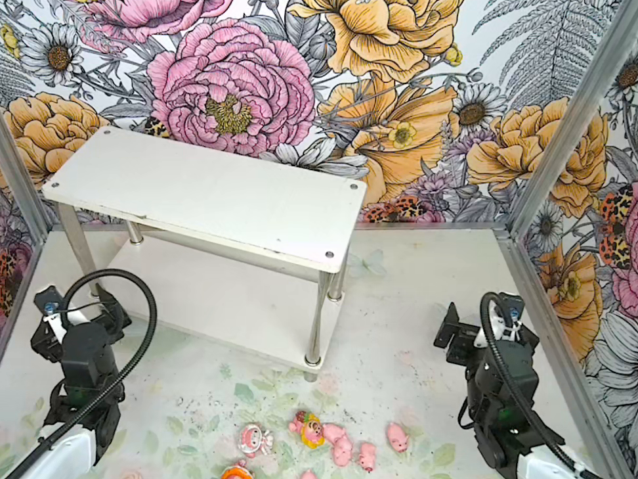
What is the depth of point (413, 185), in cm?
119.3
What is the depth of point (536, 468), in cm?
58.1
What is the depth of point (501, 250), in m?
1.200
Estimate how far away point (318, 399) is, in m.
0.946
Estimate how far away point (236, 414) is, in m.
0.925
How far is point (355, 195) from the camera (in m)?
0.804
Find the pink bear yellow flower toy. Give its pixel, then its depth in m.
(310, 426), 0.876 m
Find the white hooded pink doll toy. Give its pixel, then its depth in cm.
(253, 440), 85.5 cm
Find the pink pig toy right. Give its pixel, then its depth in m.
(396, 433), 0.885 m
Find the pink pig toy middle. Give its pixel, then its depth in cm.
(368, 452), 86.3 cm
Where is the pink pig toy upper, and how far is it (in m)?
(337, 433), 0.884 m
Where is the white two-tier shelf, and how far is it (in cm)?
(256, 253), 72.7 cm
